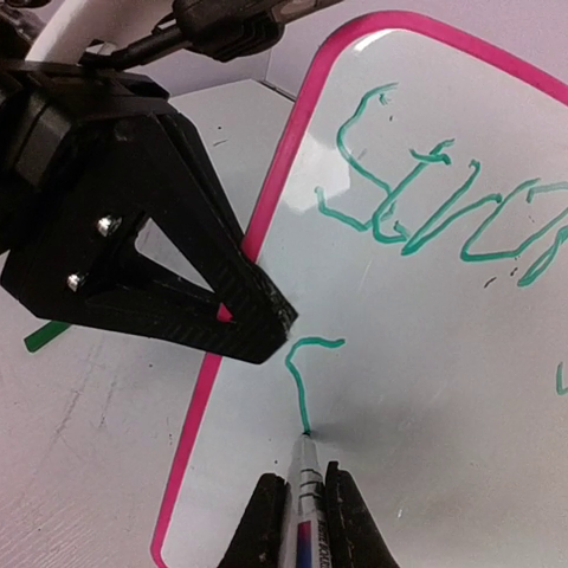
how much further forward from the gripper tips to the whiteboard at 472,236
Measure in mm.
45 millimetres.
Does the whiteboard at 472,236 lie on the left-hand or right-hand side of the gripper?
Right.
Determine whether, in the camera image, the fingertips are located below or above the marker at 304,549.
Above.
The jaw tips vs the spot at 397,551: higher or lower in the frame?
Higher.
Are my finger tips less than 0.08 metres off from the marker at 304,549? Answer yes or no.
Yes.
